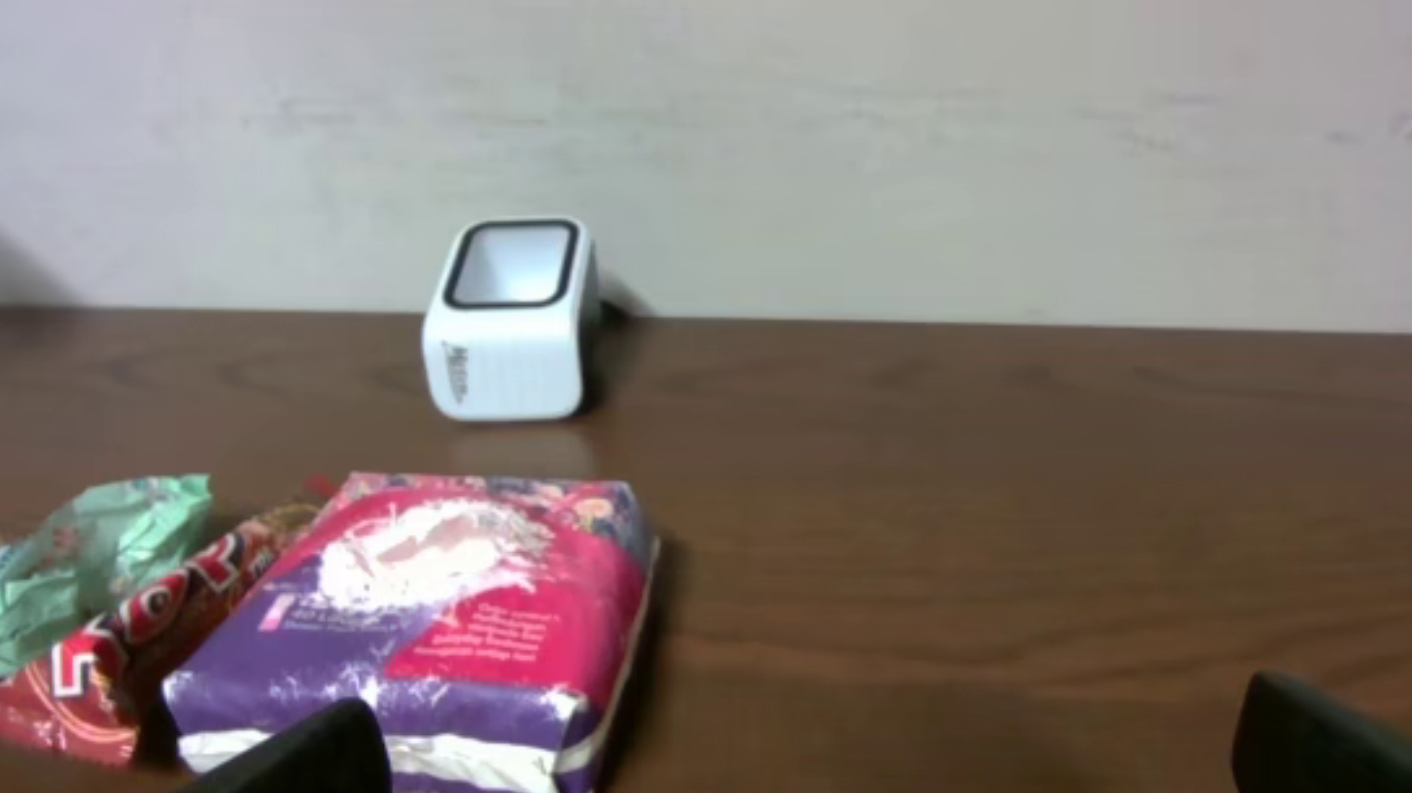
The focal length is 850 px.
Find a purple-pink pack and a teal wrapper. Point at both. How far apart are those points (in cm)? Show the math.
Purple-pink pack: at (451, 601), depth ≈ 27.1 cm
Teal wrapper: at (115, 539), depth ≈ 35.0 cm
Gap in the image plane ≈ 17.4 cm
Depth gap = 35.0 - 27.1 = 7.9 cm
Total distance = √(gap in the image plane² + depth gap²) = √(17.4² + 7.9²) = 19.1 cm
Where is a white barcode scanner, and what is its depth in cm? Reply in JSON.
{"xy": [516, 305], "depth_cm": 47.7}
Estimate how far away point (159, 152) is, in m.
0.602
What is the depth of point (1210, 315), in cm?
58.6
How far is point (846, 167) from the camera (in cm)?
55.9
